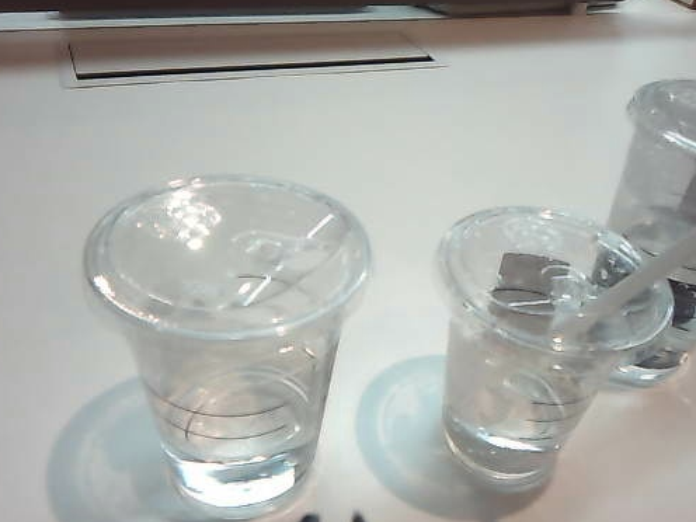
depth from camera for the surface at column 16, row 386
Roughly is fine.
=> 33 cm
camera to the surface at column 205, row 86 longer than camera to the surface at column 251, row 320? Reply YES or NO.
=> YES
Say the depth of the surface at column 368, row 508. Roughly is fine.
=> 28 cm
Tell me the distance between the surface at column 632, row 319 and the surface at column 473, row 13. Roughly is fine.
=> 77 cm
